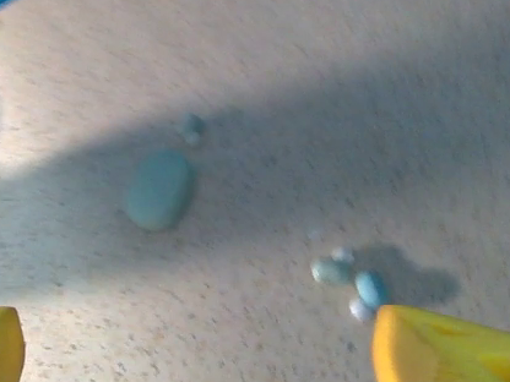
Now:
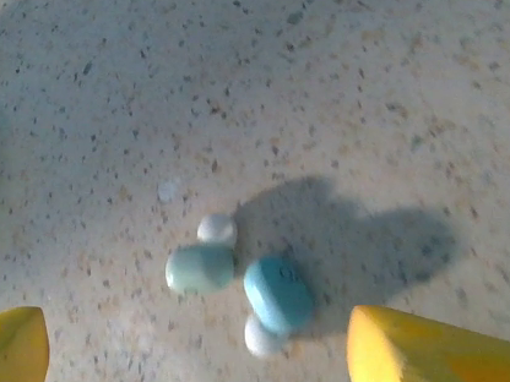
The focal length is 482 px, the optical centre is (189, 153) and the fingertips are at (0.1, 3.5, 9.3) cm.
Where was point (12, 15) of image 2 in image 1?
[226, 116]
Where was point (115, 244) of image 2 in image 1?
[274, 253]
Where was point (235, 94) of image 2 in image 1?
[361, 199]
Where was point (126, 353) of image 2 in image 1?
[269, 311]
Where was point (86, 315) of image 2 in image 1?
[245, 286]
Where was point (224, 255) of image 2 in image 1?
[344, 269]
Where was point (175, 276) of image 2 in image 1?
[319, 269]
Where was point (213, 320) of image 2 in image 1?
[327, 301]
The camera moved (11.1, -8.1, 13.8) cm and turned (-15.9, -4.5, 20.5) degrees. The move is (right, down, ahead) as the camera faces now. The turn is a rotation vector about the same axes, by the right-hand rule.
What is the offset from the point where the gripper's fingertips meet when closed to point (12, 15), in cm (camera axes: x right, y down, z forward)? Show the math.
Same point in image 1: (226, 116)
Lens distortion: small
Without the rotation = (226, 116) rotated by (15.9, 4.5, -20.5) degrees = (226, -42)
Disparity in x = 226 - 12 = 214 px
Pixels from centre = 226 - 189 = 37 px
Depth = (focal length * move right - pixels from centre * move ahead) / disparity = (482 * 11.1 - 37 * 13.8) / 214 = (5350.2 - 510.6) / 214 = 4839.6 / 214 = 22.6 cm
Right of the camera = (x - centre x) * depth / focal length = (12 - 189) * 22.6 / 482 = -8.3 cm
Down from the camera = (y - centre y) * depth / focal length = (15 - 153) * 22.6 / 482 = -6.5 cm
From the fingertips = (right, down, depth) - fingertips = (-8.3, -6.5, 22.6) - (0.1, 3.5, 9.3) = (-8.4, -10.0, 13.3) cm
Is that point where the fingertips would close? no
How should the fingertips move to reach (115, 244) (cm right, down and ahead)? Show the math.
Same point in image 1: (274, 253)
Lens distortion: small
Without the rotation = (274, 253) rotated by (15.9, 4.5, -20.5) degrees = (318, 78)
Disparity in x = 318 - 115 = 203 px
Pixels from centre = 318 - 189 = 129 px
Depth = (focal length * move right - pixels from centre * move ahead) / disparity = (482 * 11.1 - 129 * 13.8) / 203 = (5350.2 - 1780.2) / 203 = 3570 / 203 = 17.6 cm
Right of the camera = (x - centre x) * depth / focal length = (115 - 189) * 17.6 / 482 = -2.7 cm
Down from the camera = (y - centre y) * depth / focal length = (244 - 153) * 17.6 / 482 = 3.3 cm
From the fingertips = (right, down, depth) - fingertips = (-2.7, 3.3, 17.6) - (0.1, 3.5, 9.3) = (-2.8, -0.2, 8.3) cm
Is that point where the fingertips would close? no
